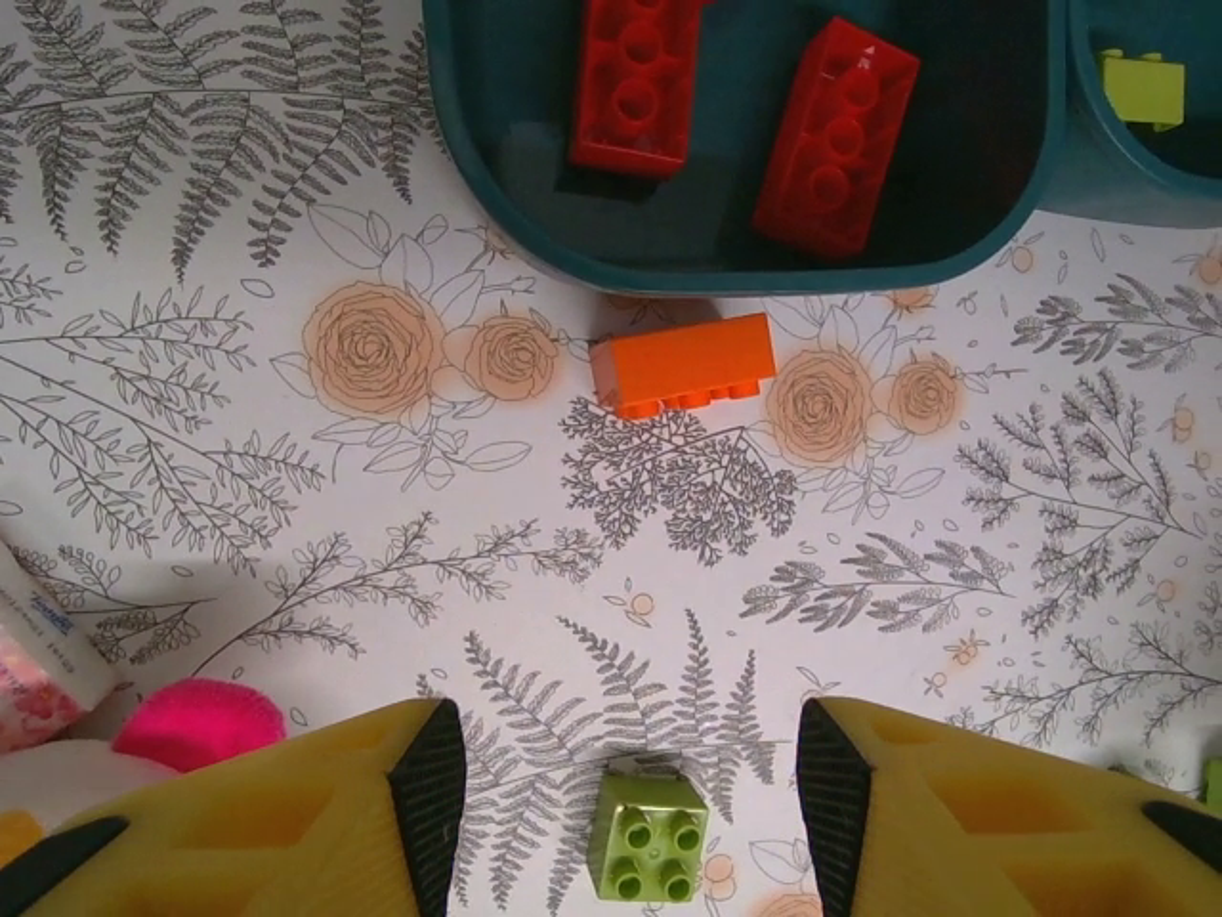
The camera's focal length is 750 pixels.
Operator: In a photo editor, should I drag the small red lego at (854, 81) right or left to bring it horizontally closer to the green brick at (652, 820)?
1) right
2) left
Robot: 2) left
Operator: Suppose the robot spins its wrist half a turn around the camera's viewing axis. Would the small red lego at (854, 81) then appear right or left of the green brick at (652, 820)?
1) right
2) left
Robot: 2) left
